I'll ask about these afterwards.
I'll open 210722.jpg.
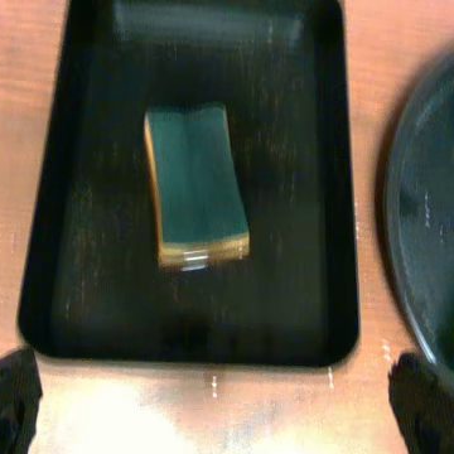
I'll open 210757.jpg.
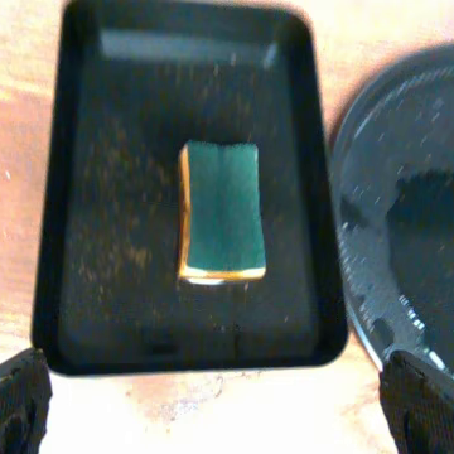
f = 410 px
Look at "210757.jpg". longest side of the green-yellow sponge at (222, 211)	9 cm
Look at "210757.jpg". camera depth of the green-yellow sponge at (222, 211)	27 cm
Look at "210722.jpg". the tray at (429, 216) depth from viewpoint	29 cm
